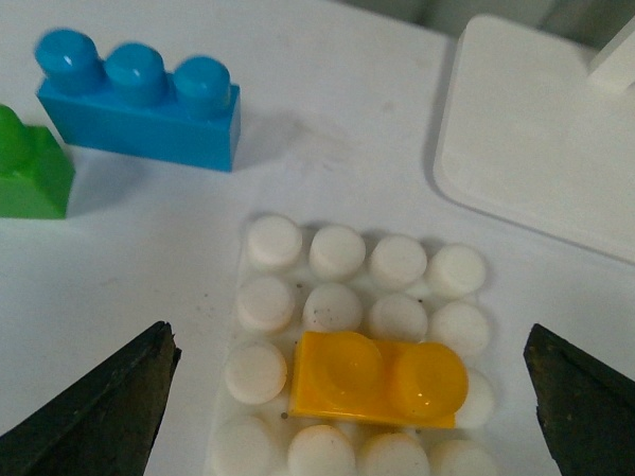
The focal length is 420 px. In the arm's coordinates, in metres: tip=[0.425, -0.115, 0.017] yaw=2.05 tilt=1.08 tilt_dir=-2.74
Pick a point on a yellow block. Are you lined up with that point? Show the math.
Yellow block: at (378, 377)
Going straight down, the gripper lands at: (302, 403)
Error right in the picture: about 0.026 m
Error up in the picture: about 0.006 m
Picture right, in the arm's axes = (cos(yaw), sin(yaw)) = (cos(2.05), sin(2.05)) = (-0.461, 0.887)
Picture up, in the arm's axes = (-sin(yaw), cos(yaw)) = (-0.887, -0.461)
Move = error right * picture right + error up * picture up = 0.026 * (-0.461, 0.887) + 0.006 * (-0.887, -0.461) = (-0.017, 0.020) m
Goal = tip + move = (0.425, -0.115) + (-0.017, 0.020) = (0.408, -0.095) m
Distance to move = sqrt((-0.017)^2 + 0.020^2) = 0.026 m
Lined up (within 0.02 m)? 0.026 >= 0.02, so no
